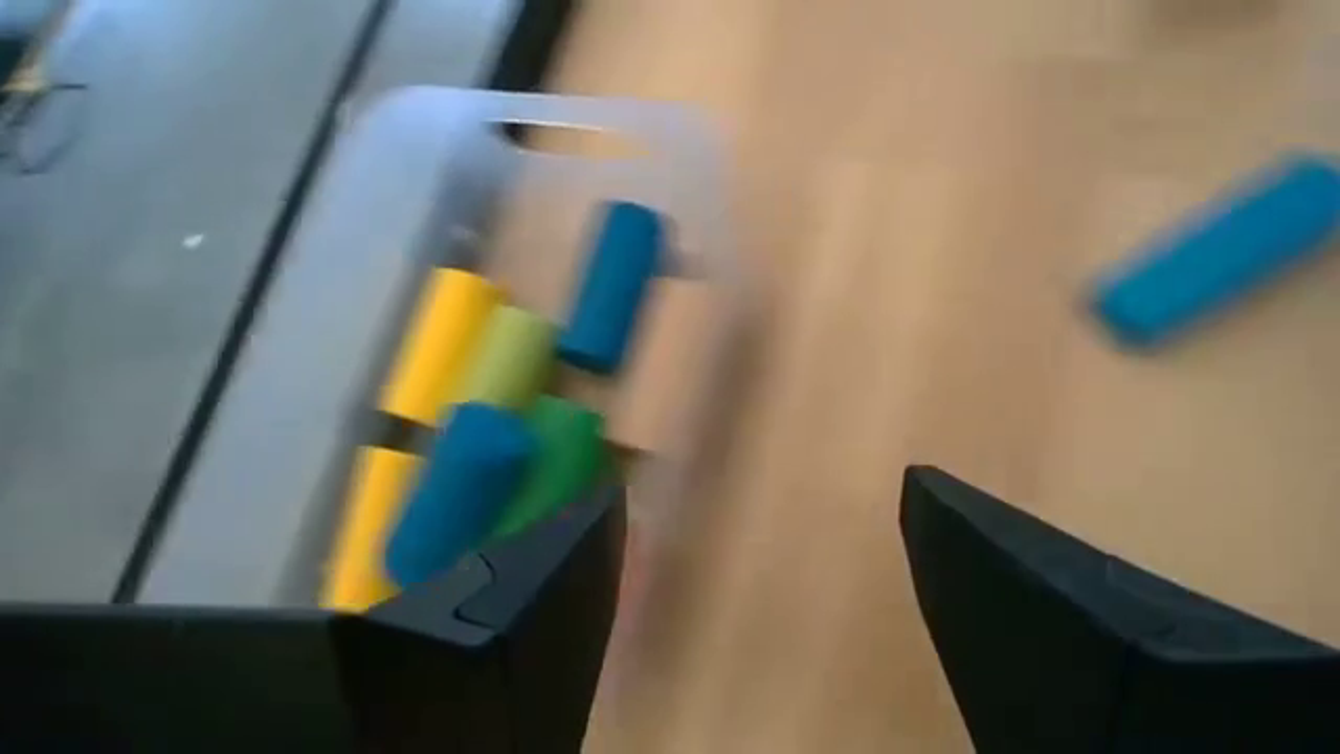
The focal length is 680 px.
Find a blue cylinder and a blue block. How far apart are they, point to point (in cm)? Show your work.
Blue cylinder: at (1271, 223), depth ~ 20.5 cm
Blue block: at (472, 474), depth ~ 21.5 cm
Gap across the image ~ 25.9 cm
Depth gap = 21.5 - 20.5 = 1.0 cm
Total distance = sqrt(gap across the image**2 + depth gap**2) = sqrt(25.9**2 + 1.0**2) = 25.9 cm
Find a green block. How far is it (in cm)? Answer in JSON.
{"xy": [566, 422], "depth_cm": 22.2}
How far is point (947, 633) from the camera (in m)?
0.088
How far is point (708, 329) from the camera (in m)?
0.235
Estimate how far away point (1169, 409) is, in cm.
21.2
